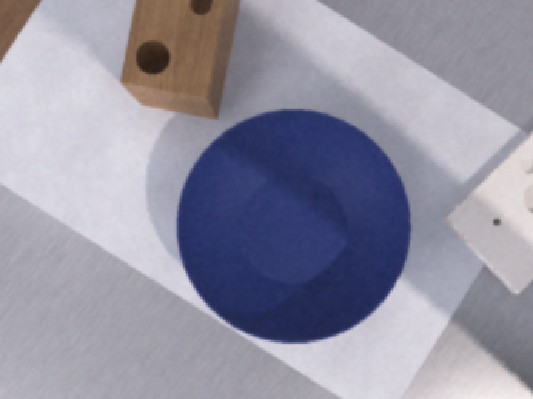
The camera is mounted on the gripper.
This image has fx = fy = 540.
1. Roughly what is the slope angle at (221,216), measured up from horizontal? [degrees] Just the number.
38
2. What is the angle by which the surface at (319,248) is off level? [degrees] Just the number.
0
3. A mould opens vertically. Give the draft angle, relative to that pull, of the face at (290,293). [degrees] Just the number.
55
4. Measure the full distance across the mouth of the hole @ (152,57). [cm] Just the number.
2.5
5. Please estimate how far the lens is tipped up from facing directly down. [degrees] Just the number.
6
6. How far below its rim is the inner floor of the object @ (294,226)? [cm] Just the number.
5.1
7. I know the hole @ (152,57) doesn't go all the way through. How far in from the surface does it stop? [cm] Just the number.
3.2
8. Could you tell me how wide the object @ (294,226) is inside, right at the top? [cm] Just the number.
16.8
